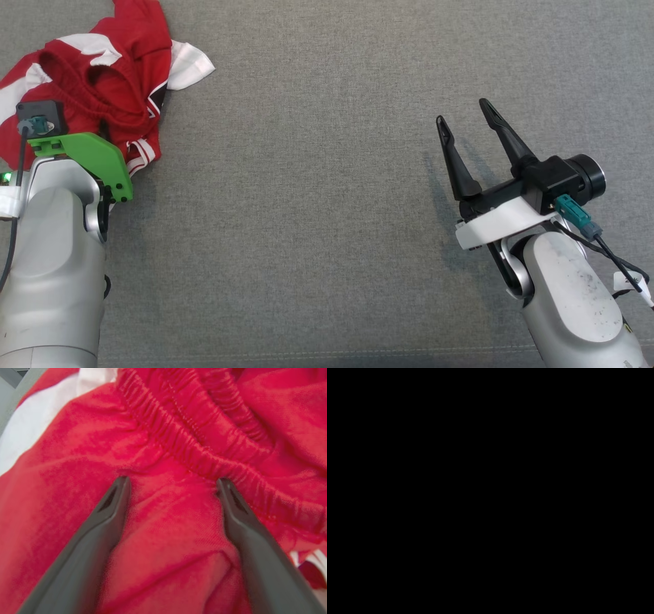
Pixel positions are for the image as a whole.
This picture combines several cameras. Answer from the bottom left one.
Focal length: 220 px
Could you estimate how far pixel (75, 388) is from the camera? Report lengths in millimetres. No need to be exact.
115 millimeters
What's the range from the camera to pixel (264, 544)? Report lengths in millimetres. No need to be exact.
69 millimeters
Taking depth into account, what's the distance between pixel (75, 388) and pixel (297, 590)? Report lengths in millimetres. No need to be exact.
131 millimeters
